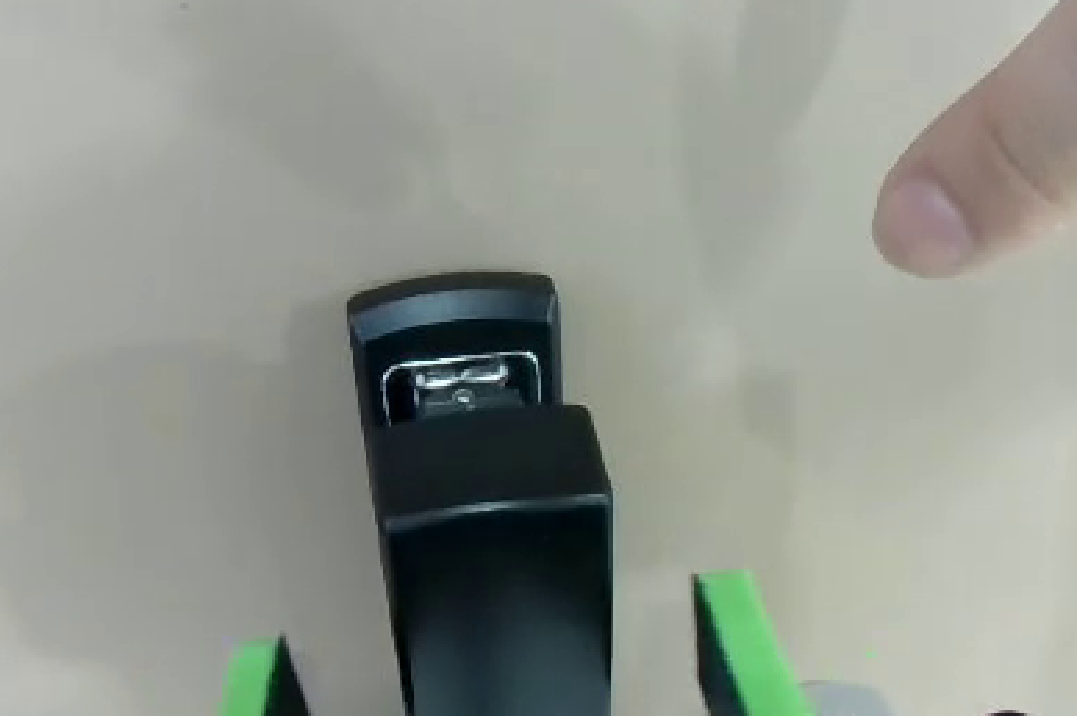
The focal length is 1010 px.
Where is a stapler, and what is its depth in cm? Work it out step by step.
Location: (481, 628)
Edges: (389, 614), (611, 581)
Span in the image = √((611 - 389)² + (614 - 581)²) = 224 px
Physical span ≈ 2.8 cm
Depth = focal length × physical span / span in the image = 1010 × 2.8 / 224 = 12.6 cm
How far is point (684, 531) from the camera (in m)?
0.173
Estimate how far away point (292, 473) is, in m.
0.151
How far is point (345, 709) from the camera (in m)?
0.168
